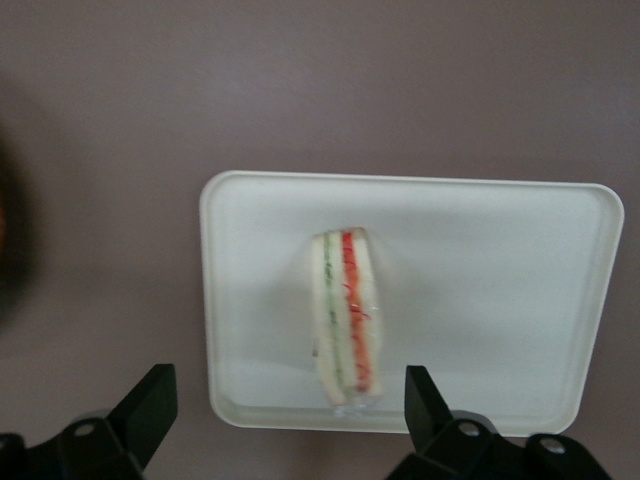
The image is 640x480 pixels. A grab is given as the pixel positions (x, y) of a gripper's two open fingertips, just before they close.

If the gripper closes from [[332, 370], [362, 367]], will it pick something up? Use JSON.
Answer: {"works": false, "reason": "too_narrow"}

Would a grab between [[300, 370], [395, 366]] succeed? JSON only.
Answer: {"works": true}

